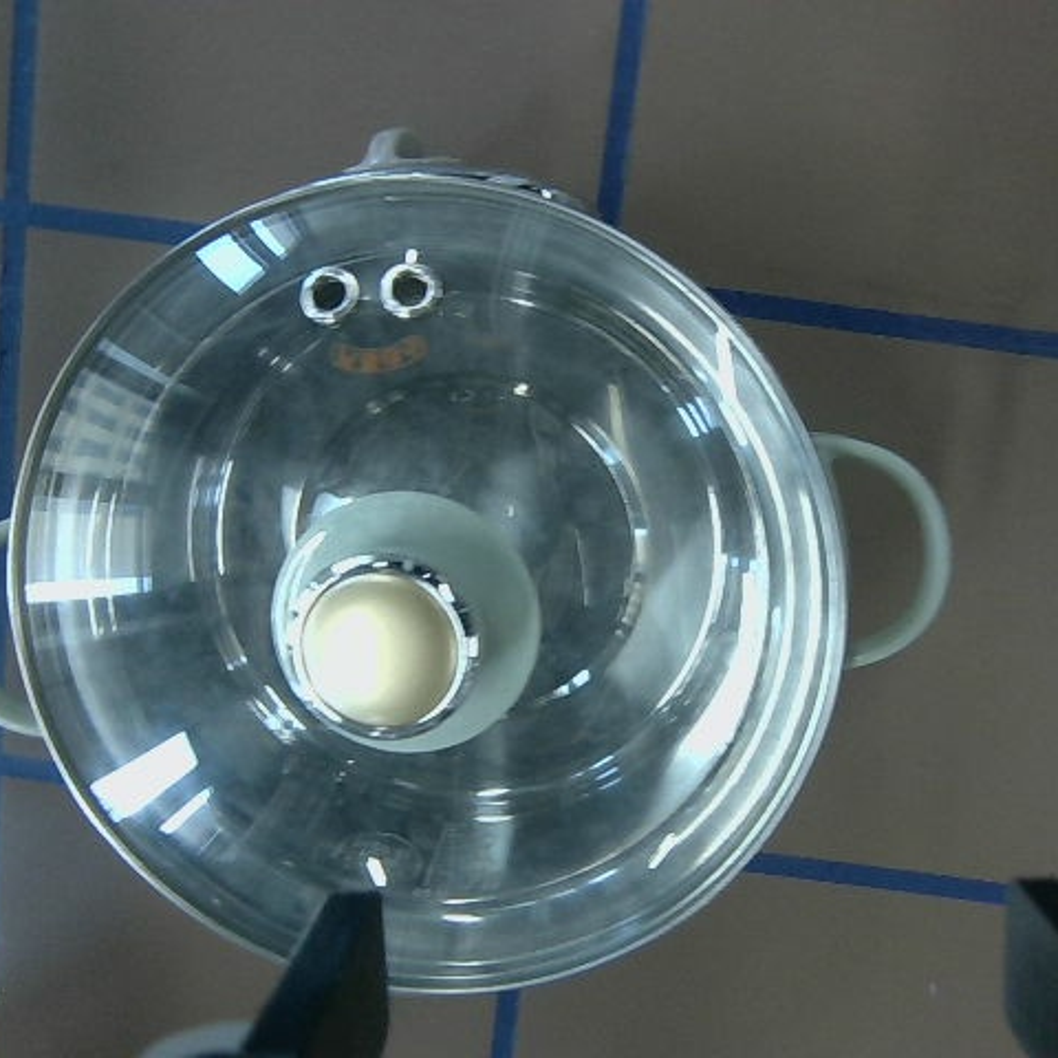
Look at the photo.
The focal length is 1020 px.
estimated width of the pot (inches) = 9.8
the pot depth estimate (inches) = 10.3
